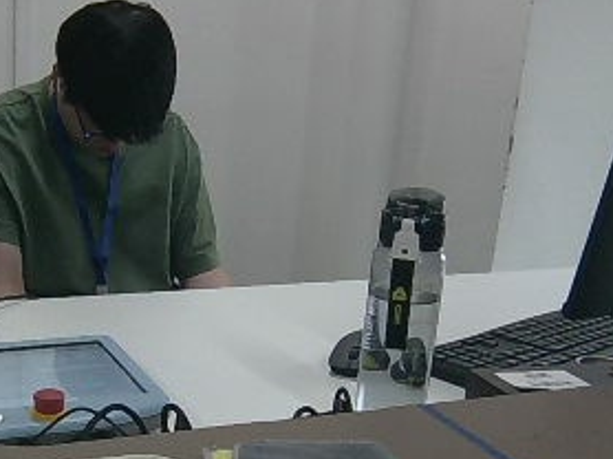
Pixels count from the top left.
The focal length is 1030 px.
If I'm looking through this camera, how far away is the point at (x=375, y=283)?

Approximately 100.4 centimeters.

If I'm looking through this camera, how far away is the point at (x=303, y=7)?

Approximately 285.2 centimeters.

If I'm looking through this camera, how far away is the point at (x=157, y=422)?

Approximately 95.7 centimeters.

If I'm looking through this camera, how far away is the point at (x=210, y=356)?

Approximately 119.8 centimeters.

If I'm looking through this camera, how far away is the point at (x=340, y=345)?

Approximately 122.2 centimeters.

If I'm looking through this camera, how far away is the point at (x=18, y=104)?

Approximately 179.9 centimeters.

